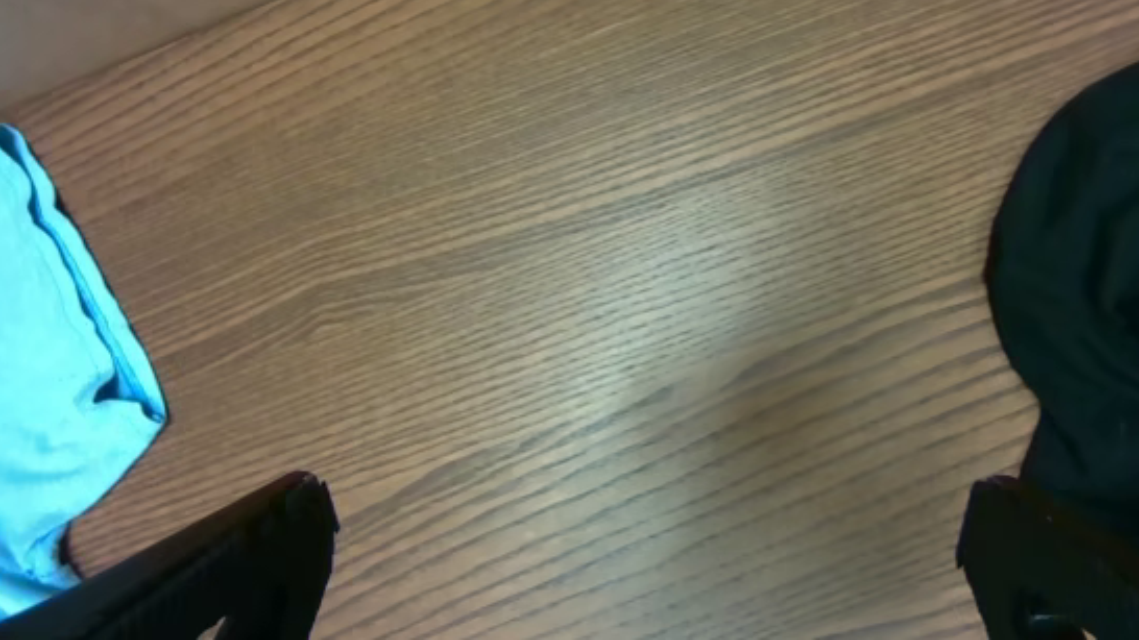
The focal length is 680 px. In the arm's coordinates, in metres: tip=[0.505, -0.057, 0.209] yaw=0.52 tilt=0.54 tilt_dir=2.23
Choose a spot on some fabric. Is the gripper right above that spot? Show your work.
Fabric: at (76, 409)
Going straight down, the gripper lands at: (687, 388)
Gap right in the picture ≈ -0.306 m
Gap up in the picture ≈ -0.016 m
Picture right, in the arm's axes = (cos(yaw), sin(yaw)) = (cos(0.52), sin(0.52)) = (0.868, 0.497)
Picture up, in the arm's axes = (-sin(yaw), cos(yaw)) = (-0.497, 0.868)
Move = gap right × picture right + gap up × picture up = -0.306 × (0.868, 0.497) + (-0.016) × (-0.497, 0.868) = (-0.258, -0.166) m
Target = tip + move = (0.505, -0.057) + (-0.258, -0.166) = (0.247, -0.223) m
Distance to move = √((-0.258)² + (-0.166)²) = 0.307 m
Lined up (within 0.02 m)? 0.307 ≥ 0.02, so no
